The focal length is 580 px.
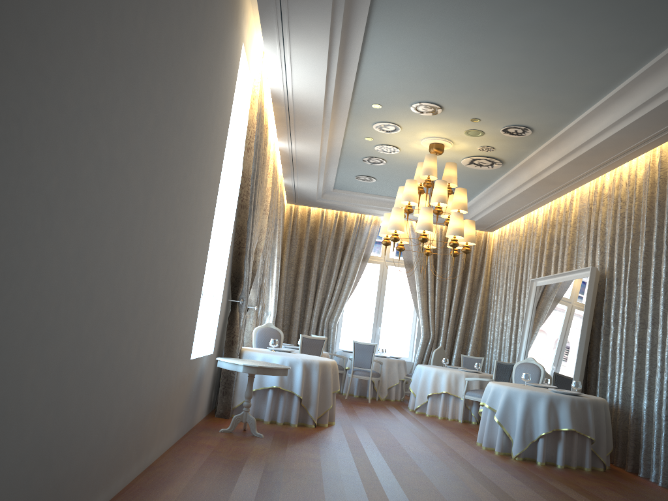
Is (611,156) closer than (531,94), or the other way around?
(531,94)

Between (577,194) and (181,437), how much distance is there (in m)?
7.57

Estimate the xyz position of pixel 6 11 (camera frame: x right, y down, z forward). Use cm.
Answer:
(-102, -74, 180)

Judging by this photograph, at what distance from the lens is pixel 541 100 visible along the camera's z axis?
7068 millimetres

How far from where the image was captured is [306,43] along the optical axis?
19.3 ft

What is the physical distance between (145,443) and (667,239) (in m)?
6.33

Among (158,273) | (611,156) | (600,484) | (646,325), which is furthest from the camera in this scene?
(611,156)

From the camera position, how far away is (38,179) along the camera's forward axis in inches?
84.3

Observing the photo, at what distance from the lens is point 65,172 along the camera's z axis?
236 centimetres

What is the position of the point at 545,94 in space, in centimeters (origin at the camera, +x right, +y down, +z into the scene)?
(252, -186, 690)

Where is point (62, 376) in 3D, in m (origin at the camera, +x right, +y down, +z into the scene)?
(-1.22, 0.57, 2.61)

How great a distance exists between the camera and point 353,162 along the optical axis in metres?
10.6

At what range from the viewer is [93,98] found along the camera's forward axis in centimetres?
253

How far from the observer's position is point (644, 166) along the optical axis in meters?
7.95

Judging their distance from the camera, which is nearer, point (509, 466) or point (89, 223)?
point (89, 223)

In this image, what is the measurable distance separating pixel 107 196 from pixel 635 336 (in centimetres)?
681

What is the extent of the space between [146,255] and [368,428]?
5.05 m

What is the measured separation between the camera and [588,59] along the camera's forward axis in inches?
235

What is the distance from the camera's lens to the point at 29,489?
2.43 metres

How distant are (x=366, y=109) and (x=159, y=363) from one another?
4.98m

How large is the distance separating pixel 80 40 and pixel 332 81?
477cm

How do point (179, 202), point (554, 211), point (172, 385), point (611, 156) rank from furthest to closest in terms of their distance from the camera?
1. point (554, 211)
2. point (611, 156)
3. point (172, 385)
4. point (179, 202)

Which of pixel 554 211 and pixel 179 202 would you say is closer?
pixel 179 202
